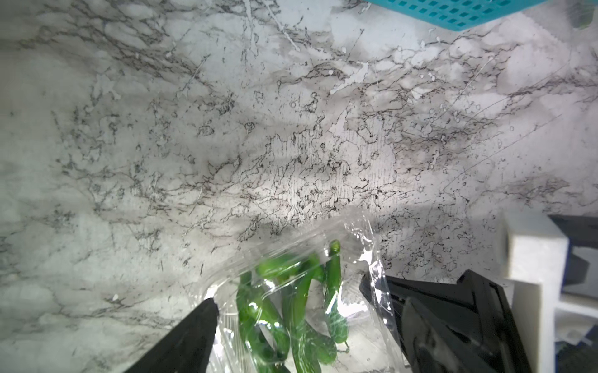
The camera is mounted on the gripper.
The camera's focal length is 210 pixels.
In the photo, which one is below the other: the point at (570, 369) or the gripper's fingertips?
the point at (570, 369)
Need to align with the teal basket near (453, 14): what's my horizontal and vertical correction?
131 millimeters right, then 134 millimeters up
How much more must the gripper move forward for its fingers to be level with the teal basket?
167 millimeters
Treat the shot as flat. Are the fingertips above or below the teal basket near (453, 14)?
below
